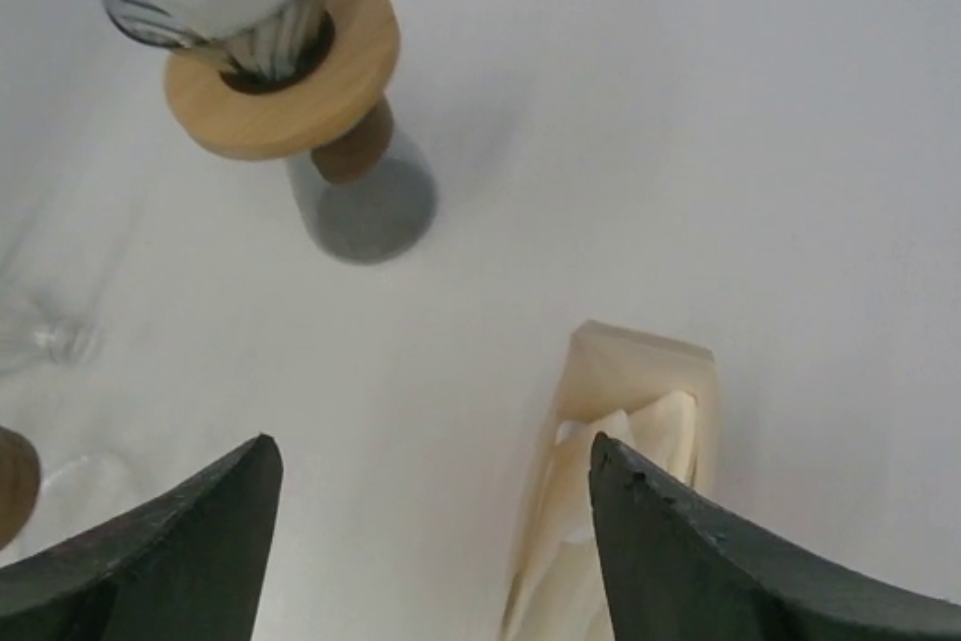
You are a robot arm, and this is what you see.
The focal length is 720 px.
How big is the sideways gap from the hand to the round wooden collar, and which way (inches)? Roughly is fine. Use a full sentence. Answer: With respect to the gripper tips, the lateral displacement of the round wooden collar is 3 inches left.
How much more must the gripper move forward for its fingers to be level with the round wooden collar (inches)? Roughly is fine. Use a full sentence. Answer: In the pointing direction, the distance still to close between the jaws and the round wooden collar is 8 inches.
